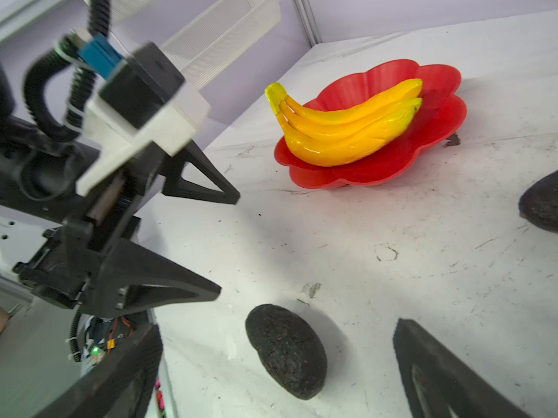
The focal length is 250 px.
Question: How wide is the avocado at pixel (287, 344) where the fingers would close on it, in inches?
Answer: 2.0

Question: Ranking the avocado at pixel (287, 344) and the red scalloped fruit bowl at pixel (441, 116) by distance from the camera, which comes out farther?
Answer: red scalloped fruit bowl

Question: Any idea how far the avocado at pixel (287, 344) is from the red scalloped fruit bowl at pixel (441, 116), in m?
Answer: 0.294

